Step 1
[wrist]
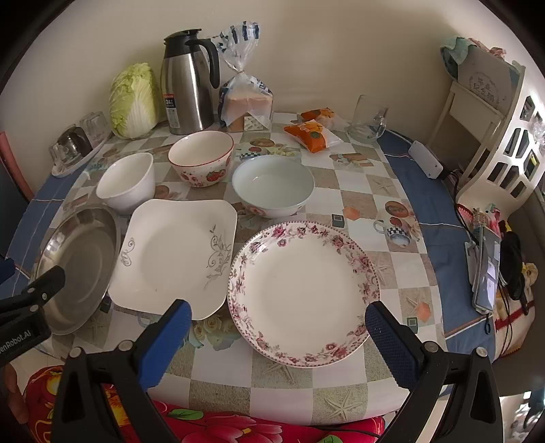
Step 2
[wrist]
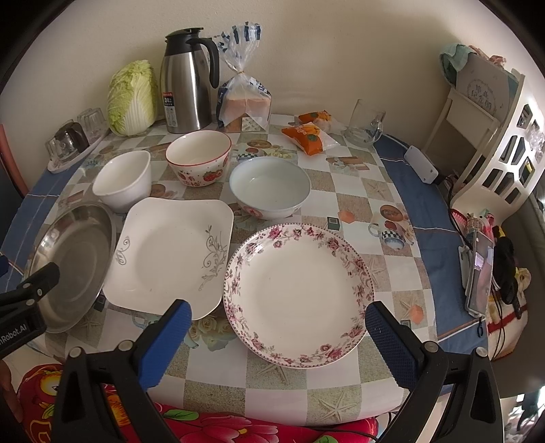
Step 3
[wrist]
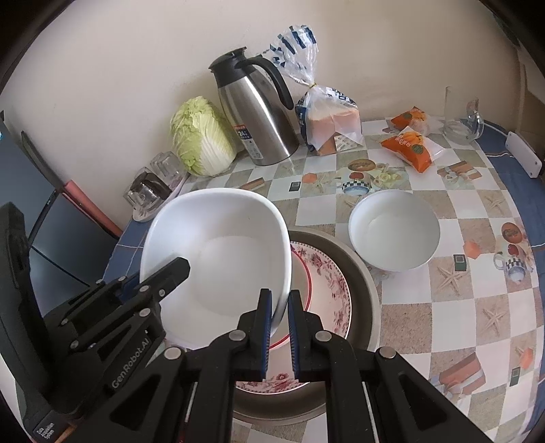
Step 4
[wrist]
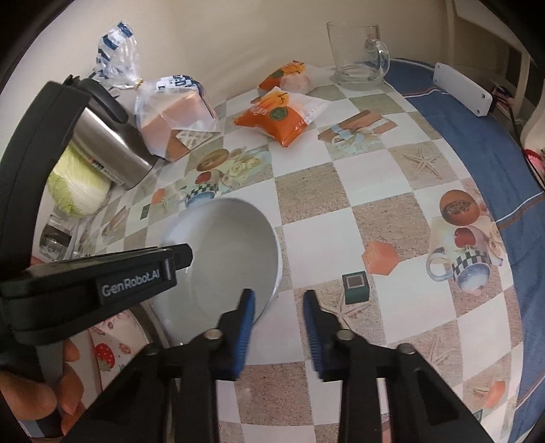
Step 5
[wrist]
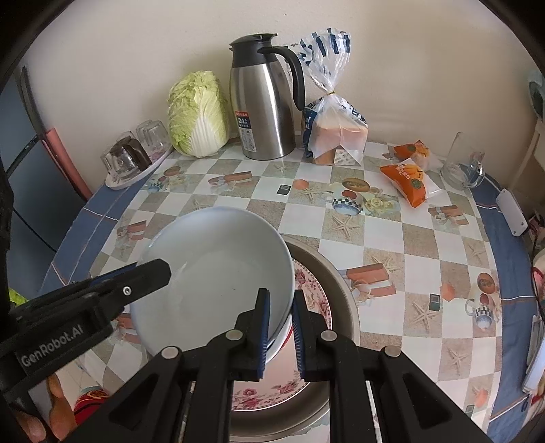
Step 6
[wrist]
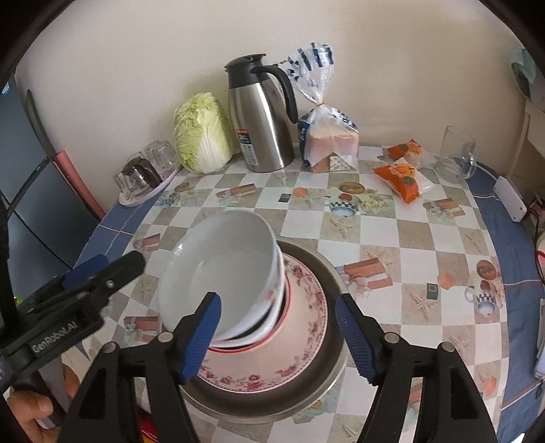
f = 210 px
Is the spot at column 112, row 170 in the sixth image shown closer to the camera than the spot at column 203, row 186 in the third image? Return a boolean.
False
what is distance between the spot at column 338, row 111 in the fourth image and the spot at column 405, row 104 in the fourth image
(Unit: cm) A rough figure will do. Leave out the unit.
11
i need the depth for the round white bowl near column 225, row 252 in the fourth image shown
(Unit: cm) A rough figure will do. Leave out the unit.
17
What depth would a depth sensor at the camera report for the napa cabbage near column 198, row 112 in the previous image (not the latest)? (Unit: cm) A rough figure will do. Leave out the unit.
36
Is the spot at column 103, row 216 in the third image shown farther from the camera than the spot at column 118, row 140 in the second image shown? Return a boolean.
True
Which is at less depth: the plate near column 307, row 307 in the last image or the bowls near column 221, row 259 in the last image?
bowls
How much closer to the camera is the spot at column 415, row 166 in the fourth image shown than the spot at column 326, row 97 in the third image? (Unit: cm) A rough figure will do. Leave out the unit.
15
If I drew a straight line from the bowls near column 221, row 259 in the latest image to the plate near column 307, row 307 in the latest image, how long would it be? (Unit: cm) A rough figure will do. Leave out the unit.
12
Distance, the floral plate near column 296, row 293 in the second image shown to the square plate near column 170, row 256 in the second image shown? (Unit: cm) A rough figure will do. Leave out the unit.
17
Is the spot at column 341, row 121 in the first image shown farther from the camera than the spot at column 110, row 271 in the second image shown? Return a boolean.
True
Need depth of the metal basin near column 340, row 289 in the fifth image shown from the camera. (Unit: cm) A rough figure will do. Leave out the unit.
20
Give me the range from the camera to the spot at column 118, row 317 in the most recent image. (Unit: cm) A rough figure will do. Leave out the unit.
31
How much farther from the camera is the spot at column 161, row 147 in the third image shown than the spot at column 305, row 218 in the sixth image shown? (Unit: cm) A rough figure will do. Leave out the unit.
28
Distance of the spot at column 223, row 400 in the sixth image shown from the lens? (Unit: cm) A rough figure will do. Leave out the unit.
16
